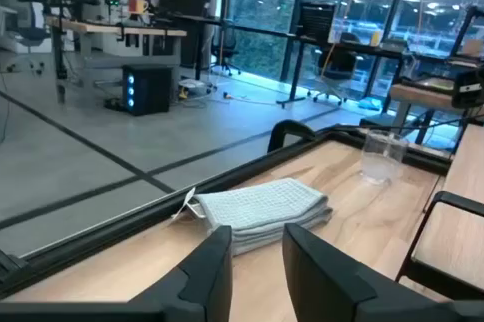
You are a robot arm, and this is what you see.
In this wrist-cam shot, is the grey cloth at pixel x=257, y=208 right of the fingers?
Yep
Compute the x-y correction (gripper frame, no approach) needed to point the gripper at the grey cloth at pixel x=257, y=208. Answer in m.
You'd move 0.029 meters right and 0.121 meters down.
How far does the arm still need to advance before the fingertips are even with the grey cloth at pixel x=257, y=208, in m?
I'd say 0.289 meters.
